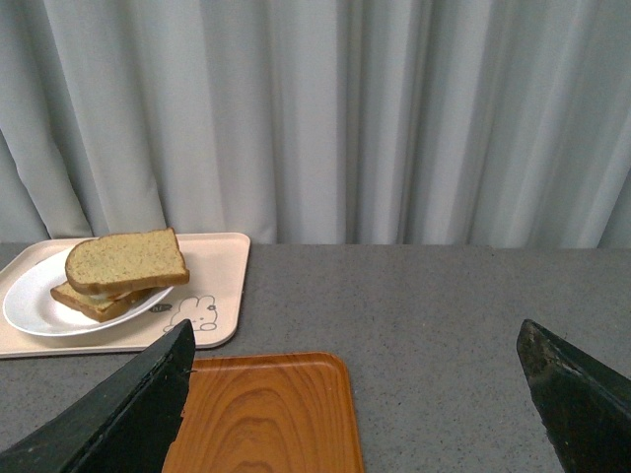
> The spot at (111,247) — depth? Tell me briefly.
Looks like 52.5 cm.
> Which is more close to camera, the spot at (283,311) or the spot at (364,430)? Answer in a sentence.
That would be the spot at (364,430).
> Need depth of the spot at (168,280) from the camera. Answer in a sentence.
The camera is 50.2 cm from the spot at (168,280).
